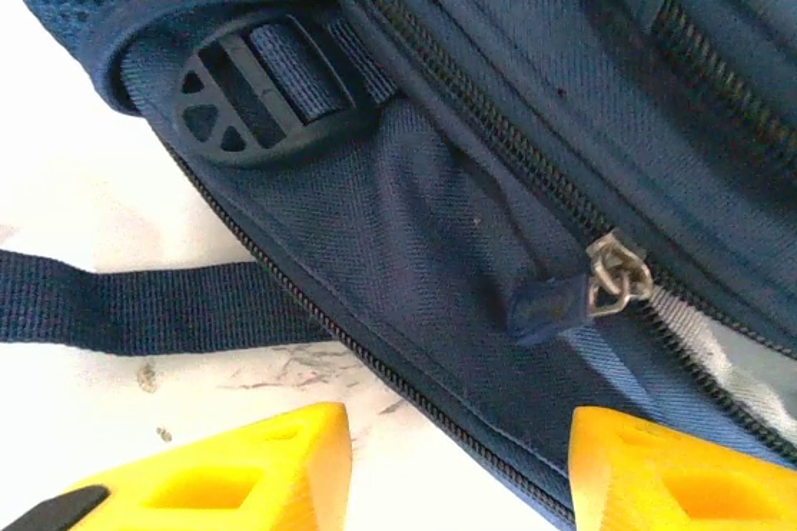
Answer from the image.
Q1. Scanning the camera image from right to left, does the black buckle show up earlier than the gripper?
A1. no

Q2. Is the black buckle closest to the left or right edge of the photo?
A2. left

